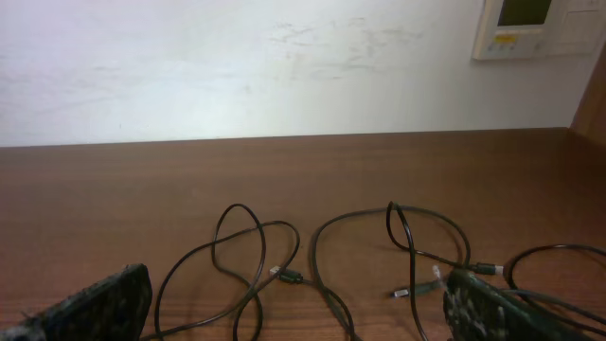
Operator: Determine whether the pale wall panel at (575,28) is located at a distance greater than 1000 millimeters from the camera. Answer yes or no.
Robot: No.
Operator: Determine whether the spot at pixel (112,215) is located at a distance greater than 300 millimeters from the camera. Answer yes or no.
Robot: Yes.
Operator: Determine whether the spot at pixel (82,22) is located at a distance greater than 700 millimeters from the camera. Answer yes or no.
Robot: No.
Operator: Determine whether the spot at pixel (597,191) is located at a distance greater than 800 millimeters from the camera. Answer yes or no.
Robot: No.
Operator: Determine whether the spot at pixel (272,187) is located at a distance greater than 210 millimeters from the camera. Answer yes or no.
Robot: Yes.
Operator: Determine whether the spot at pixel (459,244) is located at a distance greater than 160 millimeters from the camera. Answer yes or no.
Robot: Yes.
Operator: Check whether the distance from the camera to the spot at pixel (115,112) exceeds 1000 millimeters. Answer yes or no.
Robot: No.
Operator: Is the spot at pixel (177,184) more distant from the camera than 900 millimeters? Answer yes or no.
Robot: No.
